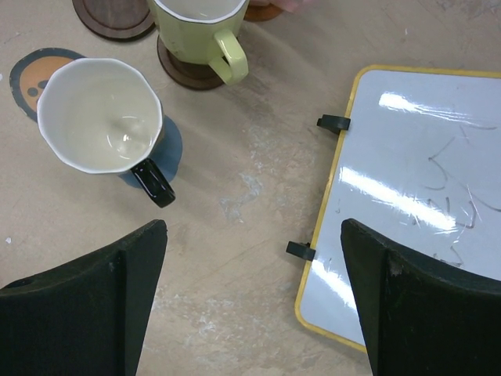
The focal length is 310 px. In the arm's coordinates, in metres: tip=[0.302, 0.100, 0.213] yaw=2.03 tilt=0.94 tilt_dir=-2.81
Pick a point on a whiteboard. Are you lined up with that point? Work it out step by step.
Whiteboard: pixel (416, 175)
Where the gripper would land if lowered straight down: (223, 212)
Error right in the picture ≈ 0.190 m
Error up in the picture ≈ 0.038 m
Picture right, in the arm's axes = (cos(yaw), sin(yaw)) = (cos(2.03), sin(2.03)) = (-0.443, 0.896)
Picture up, in the arm's axes = (-sin(yaw), cos(yaw)) = (-0.896, -0.443)
Move = error right * picture right + error up * picture up = 0.190 * (-0.443, 0.896) + 0.038 * (-0.896, -0.443) = (-0.118, 0.153) m
New position = tip + move = (0.302, 0.100) + (-0.118, 0.153) = (0.184, 0.253) m
Length of the move = sqrt((-0.118)^2 + 0.153^2) = 0.193 m
Lined up (within 0.02 m)? 0.193 >= 0.02, so no
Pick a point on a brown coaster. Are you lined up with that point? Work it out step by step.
Brown coaster: pixel (193, 76)
Where the gripper would land if lowered straight down: (223, 212)
Error right in the picture ≈ -0.034 m
Error up in the picture ≈ 0.148 m
Picture right, in the arm's axes = (cos(yaw), sin(yaw)) = (cos(2.03), sin(2.03)) = (-0.443, 0.896)
Picture up, in the arm's axes = (-sin(yaw), cos(yaw)) = (-0.896, -0.443)
Move = error right * picture right + error up * picture up = -0.034 * (-0.443, 0.896) + 0.148 * (-0.896, -0.443) = (-0.118, -0.096) m
New position = tip + move = (0.302, 0.100) + (-0.118, -0.096) = (0.184, 0.004) m
Length of the move = sqrt((-0.118)^2 + (-0.096)^2) = 0.152 m
Lined up (within 0.02 m)? 0.152 >= 0.02, so no
